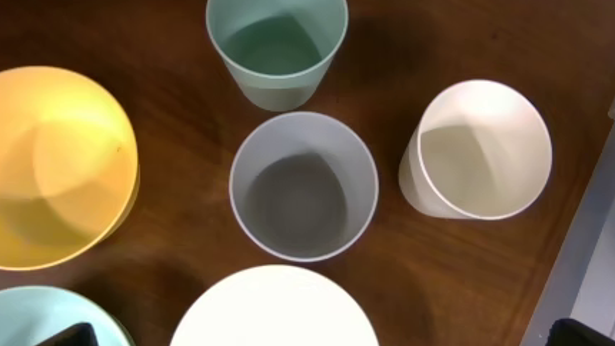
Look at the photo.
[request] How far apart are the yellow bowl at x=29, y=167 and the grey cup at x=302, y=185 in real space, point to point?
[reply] 7 inches
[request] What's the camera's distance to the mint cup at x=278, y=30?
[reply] 13 inches
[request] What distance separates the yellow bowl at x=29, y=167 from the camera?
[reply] 12 inches
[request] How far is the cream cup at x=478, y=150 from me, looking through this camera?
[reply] 12 inches
